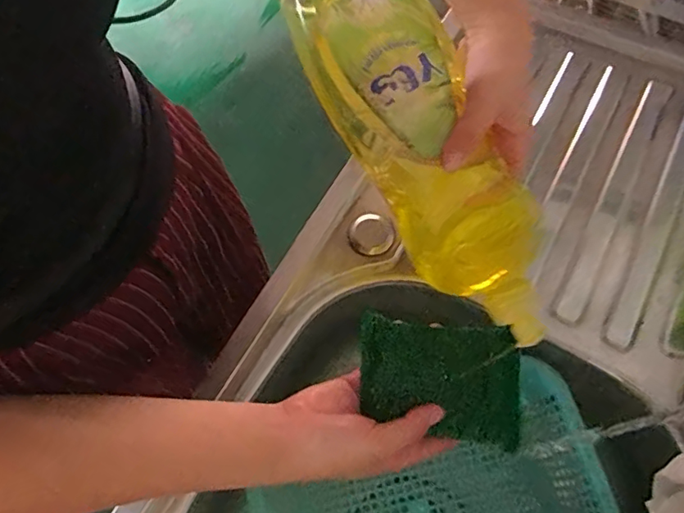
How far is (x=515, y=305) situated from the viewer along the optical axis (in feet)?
1.052

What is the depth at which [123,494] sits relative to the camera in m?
0.288

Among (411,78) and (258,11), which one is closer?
(411,78)

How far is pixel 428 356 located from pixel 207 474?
0.493 feet

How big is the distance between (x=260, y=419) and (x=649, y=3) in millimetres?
777

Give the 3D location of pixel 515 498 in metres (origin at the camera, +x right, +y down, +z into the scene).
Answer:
(0.152, 0.213, 0.471)

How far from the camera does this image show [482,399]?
1.105ft

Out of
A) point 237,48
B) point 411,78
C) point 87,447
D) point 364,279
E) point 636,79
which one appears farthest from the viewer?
point 237,48

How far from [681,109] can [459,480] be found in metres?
0.412

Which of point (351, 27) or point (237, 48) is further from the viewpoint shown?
point (237, 48)

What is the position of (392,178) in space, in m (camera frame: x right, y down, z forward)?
(0.031, -0.049, 0.330)

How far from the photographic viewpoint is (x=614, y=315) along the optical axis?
0.420 meters

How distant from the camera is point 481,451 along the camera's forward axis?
48.3 centimetres

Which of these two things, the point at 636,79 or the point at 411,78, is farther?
the point at 636,79

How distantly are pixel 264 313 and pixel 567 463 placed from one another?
272mm

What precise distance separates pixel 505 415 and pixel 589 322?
135 millimetres

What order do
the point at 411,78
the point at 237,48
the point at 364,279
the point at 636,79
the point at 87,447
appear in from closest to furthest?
1. the point at 87,447
2. the point at 411,78
3. the point at 364,279
4. the point at 636,79
5. the point at 237,48

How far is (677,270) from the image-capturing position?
0.436 m

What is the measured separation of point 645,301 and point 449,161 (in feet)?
0.724

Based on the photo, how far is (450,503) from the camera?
0.470 metres

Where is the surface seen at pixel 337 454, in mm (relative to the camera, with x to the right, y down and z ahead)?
(-3, 117, 312)

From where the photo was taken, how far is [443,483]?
0.475 m

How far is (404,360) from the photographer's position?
0.340m
